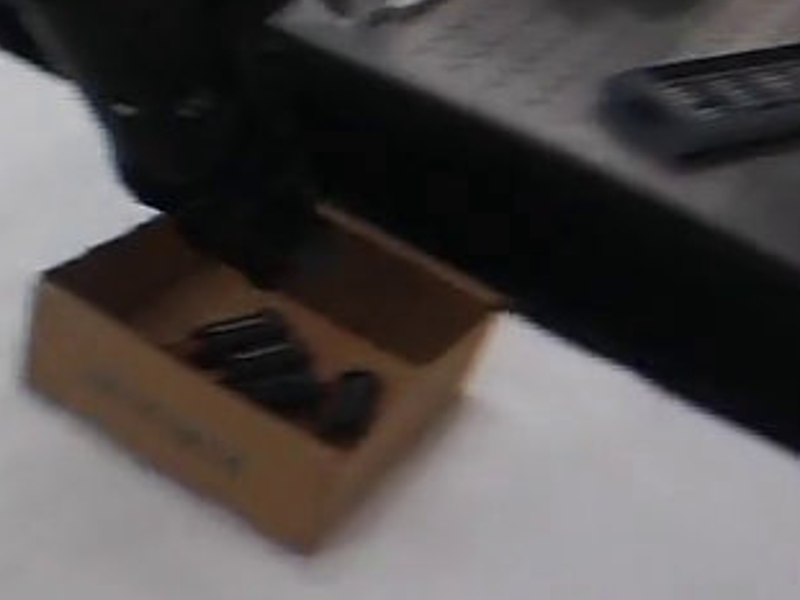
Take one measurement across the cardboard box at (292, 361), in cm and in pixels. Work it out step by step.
Actual size ≈ 16.2 cm
Edges: (101, 247), (419, 437)
Apparent size = √((419 − 101)² + (437 − 247)²) = 370 px
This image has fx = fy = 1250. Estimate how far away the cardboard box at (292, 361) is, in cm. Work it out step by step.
Depth = focal length × actual size / apparent size = 1250 × 16.2 / 370 = 54.7 cm
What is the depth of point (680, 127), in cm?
66.6
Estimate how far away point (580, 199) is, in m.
0.660
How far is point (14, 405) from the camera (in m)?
0.534
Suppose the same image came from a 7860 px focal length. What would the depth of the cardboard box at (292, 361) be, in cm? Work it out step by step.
Depth = focal length × actual size / apparent size = 7860 × 16.2 / 370 = 344.1 cm
